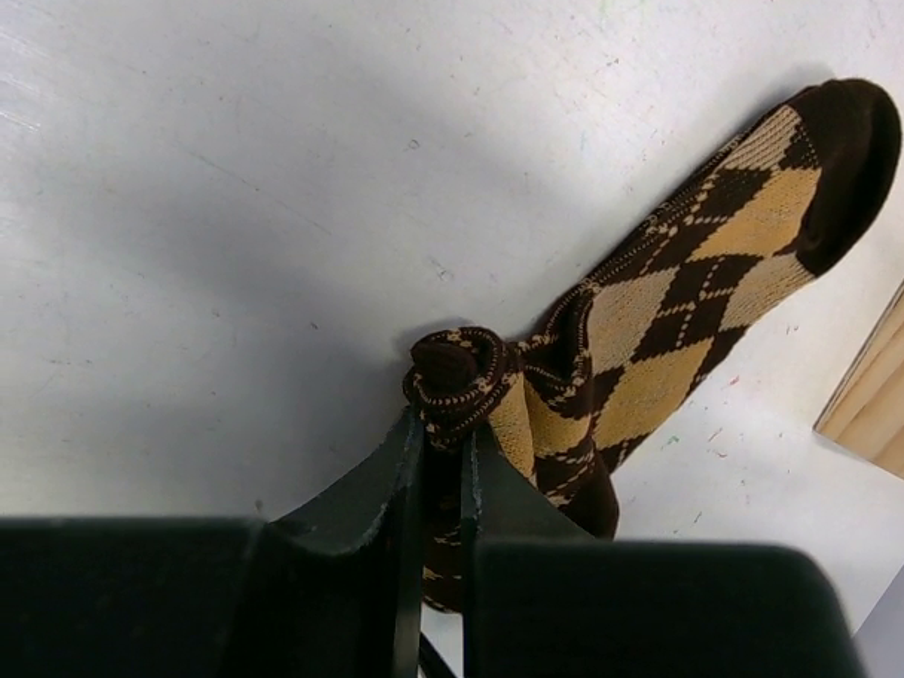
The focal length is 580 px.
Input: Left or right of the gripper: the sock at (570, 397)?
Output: right
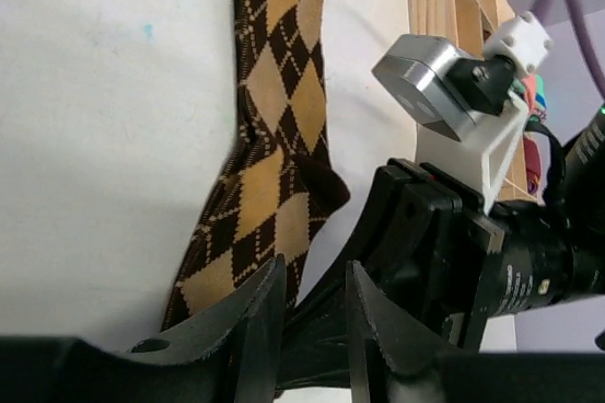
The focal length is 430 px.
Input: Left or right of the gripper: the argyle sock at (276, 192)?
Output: left
